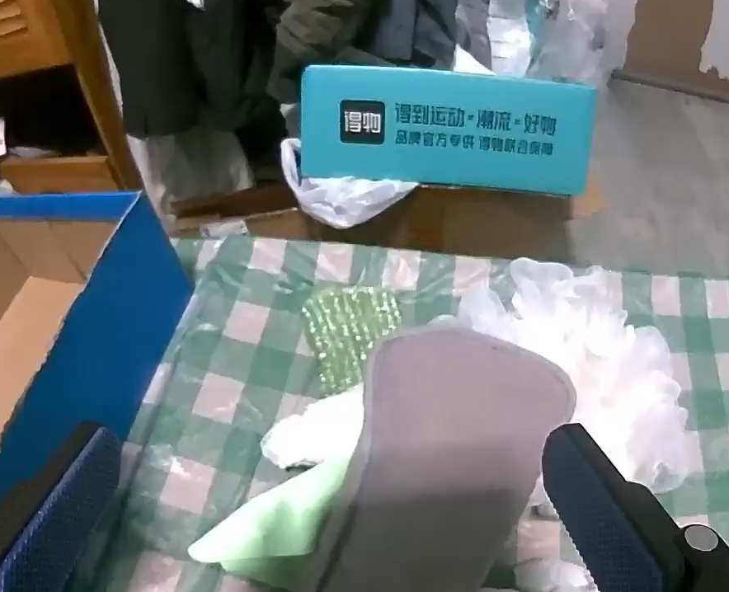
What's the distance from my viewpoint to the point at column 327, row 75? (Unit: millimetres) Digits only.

527

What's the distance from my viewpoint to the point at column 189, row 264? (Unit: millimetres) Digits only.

436

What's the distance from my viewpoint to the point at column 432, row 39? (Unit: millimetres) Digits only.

524

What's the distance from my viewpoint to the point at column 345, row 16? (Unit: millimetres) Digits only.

495

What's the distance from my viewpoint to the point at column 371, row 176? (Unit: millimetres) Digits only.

582

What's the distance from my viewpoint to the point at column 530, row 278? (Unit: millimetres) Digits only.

284

